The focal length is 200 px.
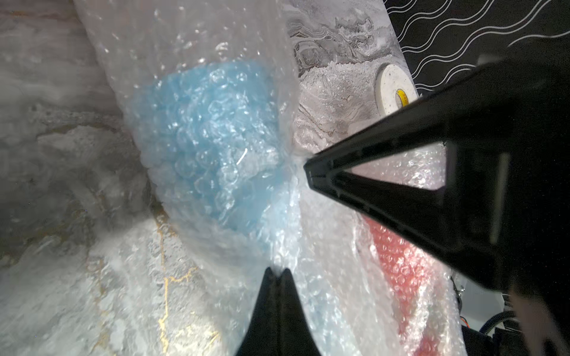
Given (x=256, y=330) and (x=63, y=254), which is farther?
(x=63, y=254)

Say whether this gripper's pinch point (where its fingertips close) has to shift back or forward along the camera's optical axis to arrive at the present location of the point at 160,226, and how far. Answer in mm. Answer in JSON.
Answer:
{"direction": "forward", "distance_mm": 56}

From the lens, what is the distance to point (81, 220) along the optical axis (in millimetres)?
129

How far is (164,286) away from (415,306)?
226 millimetres

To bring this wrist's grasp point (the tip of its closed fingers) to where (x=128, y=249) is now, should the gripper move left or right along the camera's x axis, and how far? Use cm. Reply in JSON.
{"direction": "left", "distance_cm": 10.7}

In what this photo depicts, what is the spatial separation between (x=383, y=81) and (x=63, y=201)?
1.274 feet

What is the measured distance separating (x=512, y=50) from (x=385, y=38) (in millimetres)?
201

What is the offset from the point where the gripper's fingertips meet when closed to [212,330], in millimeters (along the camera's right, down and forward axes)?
(-56, 71, 66)

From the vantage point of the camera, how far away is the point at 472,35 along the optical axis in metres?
0.35

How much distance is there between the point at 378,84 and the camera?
12.45 inches

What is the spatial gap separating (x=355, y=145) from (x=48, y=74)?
192 millimetres

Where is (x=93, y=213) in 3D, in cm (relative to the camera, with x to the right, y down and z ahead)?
(-12.5, 2.7, 13.2)

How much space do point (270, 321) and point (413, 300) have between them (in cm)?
19.9

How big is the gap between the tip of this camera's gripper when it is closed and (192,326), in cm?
11.1

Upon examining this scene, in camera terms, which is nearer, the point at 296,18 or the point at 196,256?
the point at 196,256

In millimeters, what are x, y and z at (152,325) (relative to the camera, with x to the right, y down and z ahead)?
(-92, 104, 142)

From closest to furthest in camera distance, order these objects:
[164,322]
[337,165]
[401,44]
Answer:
[337,165] < [164,322] < [401,44]

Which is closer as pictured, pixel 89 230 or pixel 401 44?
pixel 89 230

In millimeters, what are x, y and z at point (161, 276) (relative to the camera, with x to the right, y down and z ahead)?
(-89, 73, 148)

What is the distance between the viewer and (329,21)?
0.908 ft

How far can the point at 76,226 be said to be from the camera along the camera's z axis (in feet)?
0.42

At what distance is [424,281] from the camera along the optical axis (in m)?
0.19

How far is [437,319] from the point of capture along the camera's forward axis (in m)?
0.19

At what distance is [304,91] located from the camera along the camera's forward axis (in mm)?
239

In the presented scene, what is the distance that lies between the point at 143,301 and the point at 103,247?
1.76 inches

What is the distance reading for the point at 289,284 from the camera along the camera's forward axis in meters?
0.08

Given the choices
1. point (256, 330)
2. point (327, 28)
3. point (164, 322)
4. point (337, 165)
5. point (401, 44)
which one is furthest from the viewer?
point (401, 44)
